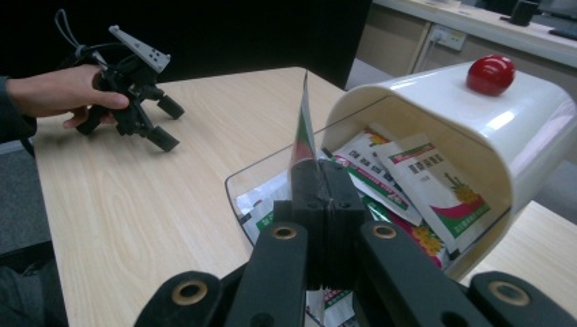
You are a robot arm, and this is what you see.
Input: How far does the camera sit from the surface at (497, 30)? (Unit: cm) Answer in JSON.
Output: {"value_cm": 129.5}
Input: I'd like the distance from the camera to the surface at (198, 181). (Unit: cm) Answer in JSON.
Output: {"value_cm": 38.8}
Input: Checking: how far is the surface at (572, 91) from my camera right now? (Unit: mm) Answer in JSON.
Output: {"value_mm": 1174}
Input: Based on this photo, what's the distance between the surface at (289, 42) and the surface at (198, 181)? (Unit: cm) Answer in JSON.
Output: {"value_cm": 101.5}
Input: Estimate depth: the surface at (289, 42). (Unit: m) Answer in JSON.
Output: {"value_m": 1.242}
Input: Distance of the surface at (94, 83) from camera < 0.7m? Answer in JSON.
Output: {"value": true}
